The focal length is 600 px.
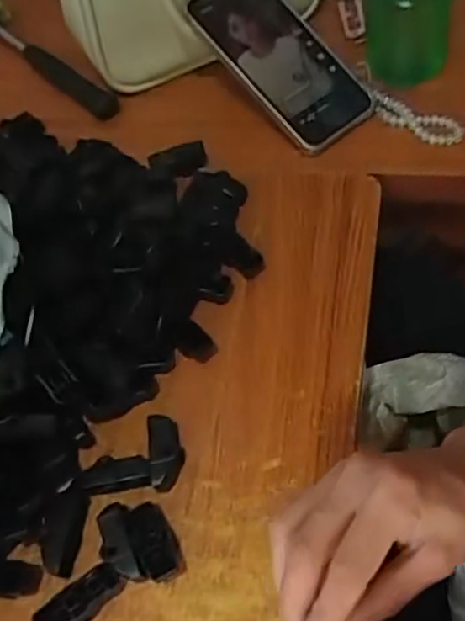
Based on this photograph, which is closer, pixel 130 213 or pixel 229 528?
pixel 229 528

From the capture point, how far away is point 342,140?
0.511m

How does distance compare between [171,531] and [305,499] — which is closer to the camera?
[305,499]

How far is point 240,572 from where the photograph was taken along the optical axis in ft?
1.076

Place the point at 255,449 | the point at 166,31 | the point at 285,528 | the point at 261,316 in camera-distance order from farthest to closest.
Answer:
the point at 166,31, the point at 261,316, the point at 255,449, the point at 285,528

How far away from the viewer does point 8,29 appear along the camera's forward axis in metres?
0.674

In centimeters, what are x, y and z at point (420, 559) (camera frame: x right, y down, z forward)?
(8.3, 11.0, 24.5)

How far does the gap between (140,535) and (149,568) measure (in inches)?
0.86

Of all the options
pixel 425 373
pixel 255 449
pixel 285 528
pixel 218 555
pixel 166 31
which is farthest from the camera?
pixel 166 31

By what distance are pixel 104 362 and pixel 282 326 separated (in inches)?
4.80

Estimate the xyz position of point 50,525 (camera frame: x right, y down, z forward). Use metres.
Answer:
(-0.107, 0.127, 0.351)

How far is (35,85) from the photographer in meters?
0.622

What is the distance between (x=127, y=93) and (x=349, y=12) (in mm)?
226

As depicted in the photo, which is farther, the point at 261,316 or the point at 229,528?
the point at 261,316

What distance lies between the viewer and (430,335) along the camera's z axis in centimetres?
48.1

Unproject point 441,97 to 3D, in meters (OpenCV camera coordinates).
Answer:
(0.179, -0.180, 0.516)

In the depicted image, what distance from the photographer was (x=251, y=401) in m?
0.389

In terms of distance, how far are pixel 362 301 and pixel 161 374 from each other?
150mm

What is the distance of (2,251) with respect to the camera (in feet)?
1.157

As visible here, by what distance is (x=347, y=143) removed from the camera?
0.511 metres

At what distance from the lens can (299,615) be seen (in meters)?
0.243

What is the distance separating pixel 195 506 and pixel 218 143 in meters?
0.315

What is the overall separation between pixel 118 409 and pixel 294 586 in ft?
0.632
